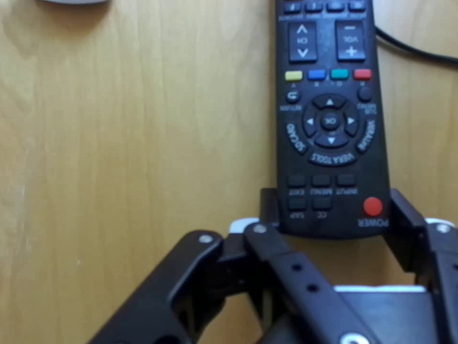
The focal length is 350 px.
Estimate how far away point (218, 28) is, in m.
0.202
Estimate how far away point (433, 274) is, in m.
0.094
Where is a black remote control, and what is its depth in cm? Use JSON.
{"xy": [333, 179], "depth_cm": 14.8}
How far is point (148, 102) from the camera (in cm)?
19.3
